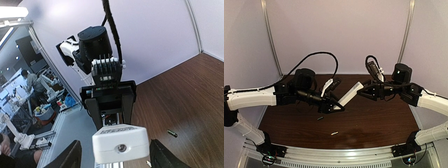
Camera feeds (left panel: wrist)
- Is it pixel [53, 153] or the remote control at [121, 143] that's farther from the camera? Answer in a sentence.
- It would be pixel [53, 153].
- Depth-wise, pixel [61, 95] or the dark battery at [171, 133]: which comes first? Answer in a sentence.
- The dark battery at [171, 133] is the nearer one.
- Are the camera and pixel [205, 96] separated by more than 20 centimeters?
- Yes
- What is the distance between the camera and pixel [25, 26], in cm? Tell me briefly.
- 54.0 centimeters from the camera.
